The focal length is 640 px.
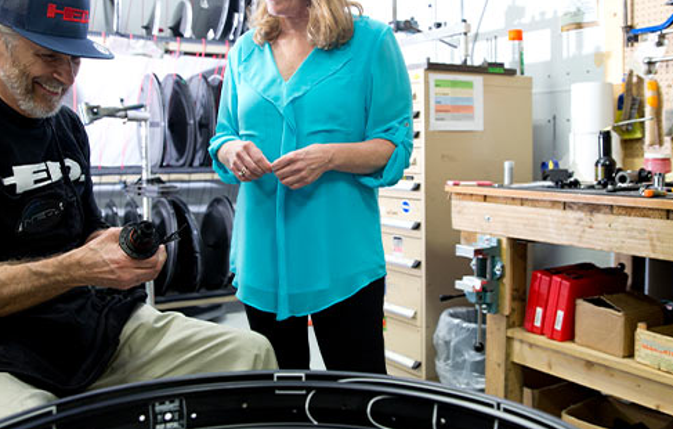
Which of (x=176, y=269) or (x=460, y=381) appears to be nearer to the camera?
(x=460, y=381)

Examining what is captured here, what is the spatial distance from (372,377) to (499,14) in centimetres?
275

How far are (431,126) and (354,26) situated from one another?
4.03 feet

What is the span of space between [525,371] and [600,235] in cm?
70

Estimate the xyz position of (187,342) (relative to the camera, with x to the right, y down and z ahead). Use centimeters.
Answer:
(-26, 22, 113)

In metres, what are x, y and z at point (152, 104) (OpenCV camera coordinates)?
(-1.10, -0.66, 3.75)

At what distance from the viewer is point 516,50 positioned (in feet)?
9.38

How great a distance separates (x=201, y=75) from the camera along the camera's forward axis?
371 centimetres

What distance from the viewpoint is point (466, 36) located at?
278 cm

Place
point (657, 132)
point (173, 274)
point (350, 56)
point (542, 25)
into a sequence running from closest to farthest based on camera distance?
point (350, 56), point (657, 132), point (542, 25), point (173, 274)

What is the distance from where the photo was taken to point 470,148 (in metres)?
2.62

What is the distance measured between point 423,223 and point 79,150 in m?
1.52

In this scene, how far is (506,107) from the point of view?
8.89ft

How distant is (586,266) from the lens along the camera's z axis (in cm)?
221

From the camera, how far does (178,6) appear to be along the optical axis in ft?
12.5

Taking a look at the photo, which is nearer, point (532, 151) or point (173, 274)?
point (532, 151)

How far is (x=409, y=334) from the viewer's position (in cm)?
267

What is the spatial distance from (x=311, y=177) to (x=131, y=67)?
120 inches

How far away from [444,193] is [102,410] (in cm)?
204

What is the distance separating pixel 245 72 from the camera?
1.39 m

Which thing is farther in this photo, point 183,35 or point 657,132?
point 183,35

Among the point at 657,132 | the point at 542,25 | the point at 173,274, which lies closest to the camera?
the point at 657,132

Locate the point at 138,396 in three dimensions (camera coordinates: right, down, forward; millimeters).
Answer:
(-218, 200, 708)
